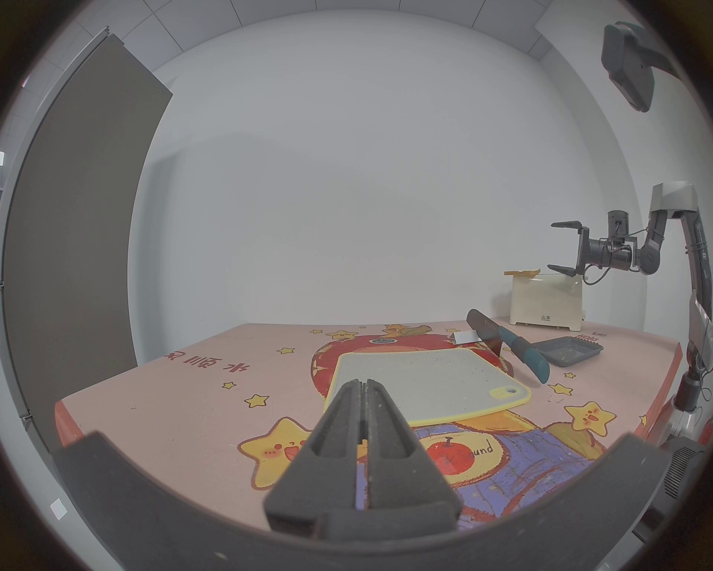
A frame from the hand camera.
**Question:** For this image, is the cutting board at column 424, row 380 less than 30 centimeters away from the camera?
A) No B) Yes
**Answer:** B) Yes

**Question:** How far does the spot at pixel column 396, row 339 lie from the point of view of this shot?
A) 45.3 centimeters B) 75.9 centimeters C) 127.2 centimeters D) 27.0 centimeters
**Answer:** A) 45.3 centimeters

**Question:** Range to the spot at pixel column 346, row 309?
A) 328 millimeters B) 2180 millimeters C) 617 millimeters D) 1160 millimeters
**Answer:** C) 617 millimeters

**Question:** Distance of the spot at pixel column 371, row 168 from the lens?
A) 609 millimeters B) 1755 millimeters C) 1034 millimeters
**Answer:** A) 609 millimeters

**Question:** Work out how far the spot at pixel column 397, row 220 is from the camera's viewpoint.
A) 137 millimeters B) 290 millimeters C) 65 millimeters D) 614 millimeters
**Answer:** D) 614 millimeters

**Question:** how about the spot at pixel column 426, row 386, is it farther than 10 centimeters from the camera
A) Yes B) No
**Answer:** A) Yes

